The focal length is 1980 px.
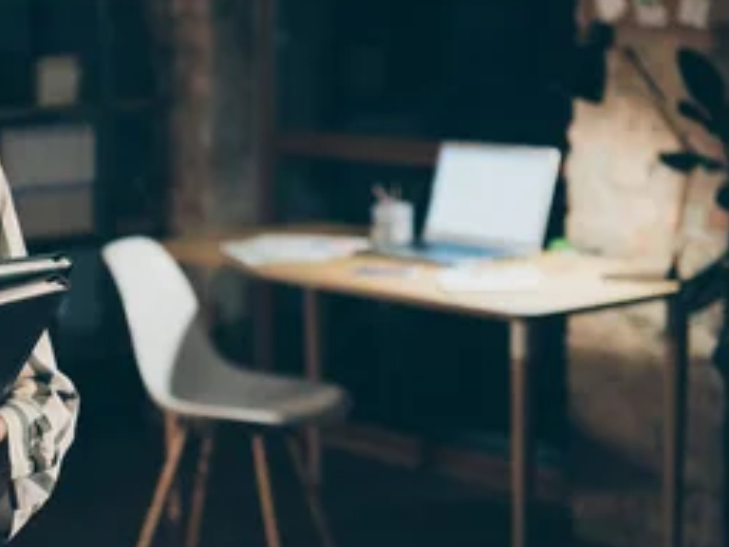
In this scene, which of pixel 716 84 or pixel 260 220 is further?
pixel 260 220

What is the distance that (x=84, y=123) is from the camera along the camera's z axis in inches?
254

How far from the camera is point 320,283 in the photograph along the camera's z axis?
4.91 m

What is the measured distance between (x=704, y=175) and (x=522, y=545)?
1036 mm

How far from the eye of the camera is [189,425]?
4.80 m

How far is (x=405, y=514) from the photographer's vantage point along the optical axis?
5598mm

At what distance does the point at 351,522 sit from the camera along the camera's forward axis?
18.1 ft

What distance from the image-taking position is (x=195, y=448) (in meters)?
6.19

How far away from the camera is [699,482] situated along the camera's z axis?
200 inches

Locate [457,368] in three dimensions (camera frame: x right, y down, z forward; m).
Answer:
(0.29, 0.30, 6.28)

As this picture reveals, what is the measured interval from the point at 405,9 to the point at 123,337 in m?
1.51

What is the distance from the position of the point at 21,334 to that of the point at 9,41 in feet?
16.8

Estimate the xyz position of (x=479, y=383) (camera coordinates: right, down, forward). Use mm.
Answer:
(358, 343, 6246)

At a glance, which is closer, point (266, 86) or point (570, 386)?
point (570, 386)

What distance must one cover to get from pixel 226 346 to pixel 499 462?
1.10 m

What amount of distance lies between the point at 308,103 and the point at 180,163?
1.55 ft

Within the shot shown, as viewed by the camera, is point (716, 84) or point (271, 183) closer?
point (716, 84)

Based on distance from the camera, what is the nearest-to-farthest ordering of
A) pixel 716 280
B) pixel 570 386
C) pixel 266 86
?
pixel 716 280 < pixel 570 386 < pixel 266 86

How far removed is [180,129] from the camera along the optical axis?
6.54m

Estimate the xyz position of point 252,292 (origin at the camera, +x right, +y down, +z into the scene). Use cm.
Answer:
(-37, 6, 659)

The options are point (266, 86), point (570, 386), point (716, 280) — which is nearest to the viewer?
point (716, 280)

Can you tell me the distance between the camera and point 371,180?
629 centimetres

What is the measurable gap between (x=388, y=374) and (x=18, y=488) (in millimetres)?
4663
